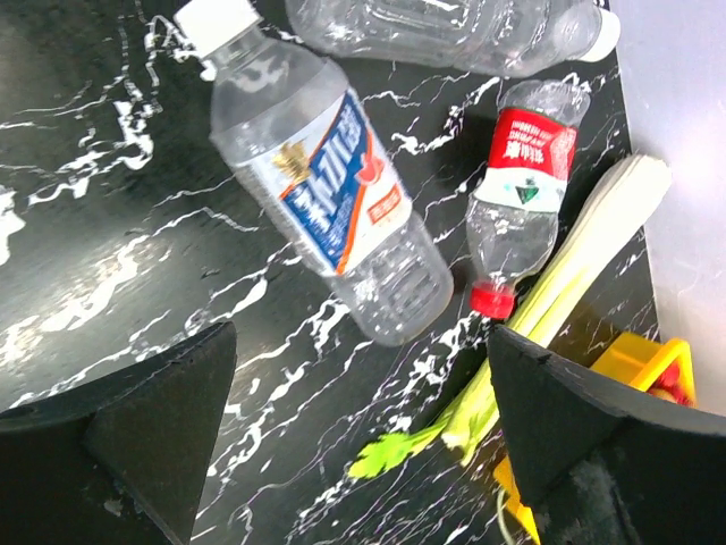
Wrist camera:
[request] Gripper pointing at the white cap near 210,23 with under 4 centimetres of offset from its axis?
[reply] no
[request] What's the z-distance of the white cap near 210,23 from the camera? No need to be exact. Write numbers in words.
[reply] seventeen centimetres
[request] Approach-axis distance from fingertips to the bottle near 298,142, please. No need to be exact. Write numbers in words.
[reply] eight centimetres
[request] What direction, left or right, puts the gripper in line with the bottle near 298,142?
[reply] left
